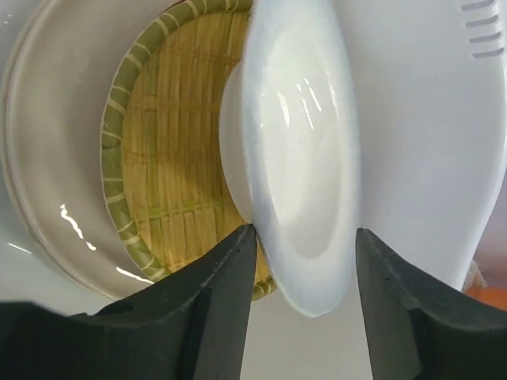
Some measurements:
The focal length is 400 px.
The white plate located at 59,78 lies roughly 132 mm from the fingertips.
